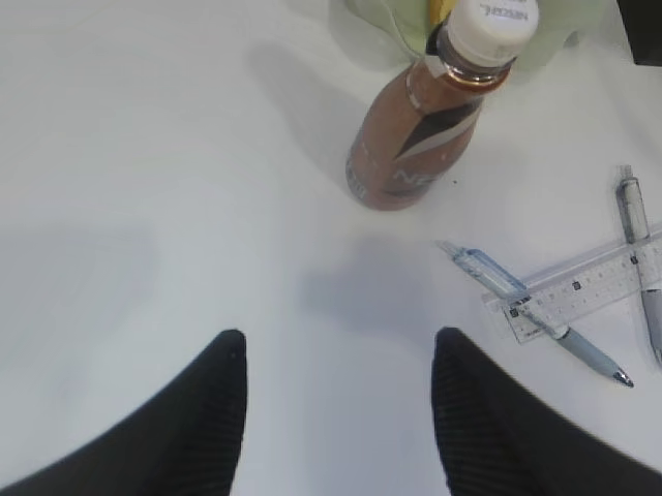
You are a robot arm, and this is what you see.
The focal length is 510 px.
Looking through the camera, the blue-grey pen @ (538, 321) is about 12.9 in away.
Of the spot at pixel (188, 173) and the coffee @ (430, 115), the one with the larger depth is the spot at pixel (188, 173).
The depth of the spot at pixel (461, 395) is 3.8 in.
